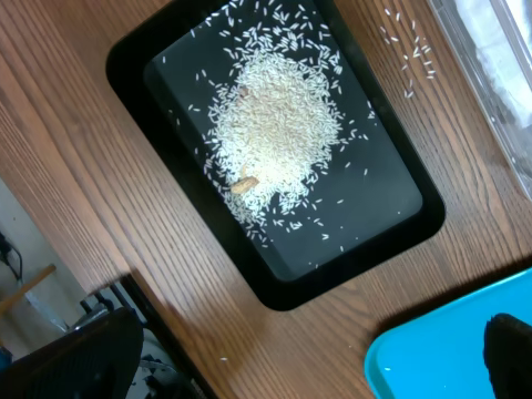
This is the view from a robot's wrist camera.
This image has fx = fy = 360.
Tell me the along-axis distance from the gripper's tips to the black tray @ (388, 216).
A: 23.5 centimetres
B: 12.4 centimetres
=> A
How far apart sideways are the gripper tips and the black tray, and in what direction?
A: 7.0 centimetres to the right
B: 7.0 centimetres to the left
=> A
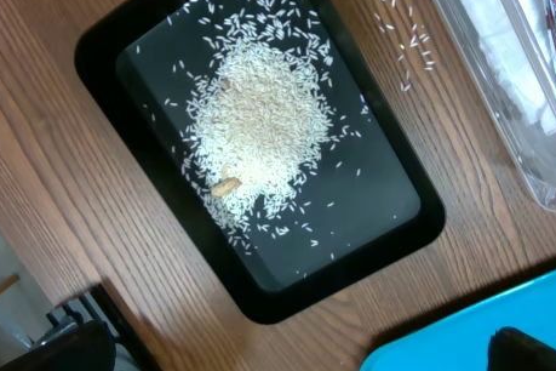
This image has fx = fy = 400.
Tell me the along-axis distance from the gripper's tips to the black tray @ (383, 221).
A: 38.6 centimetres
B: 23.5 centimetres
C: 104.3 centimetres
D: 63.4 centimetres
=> B
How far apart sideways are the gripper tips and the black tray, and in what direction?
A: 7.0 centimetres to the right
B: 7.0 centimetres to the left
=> A
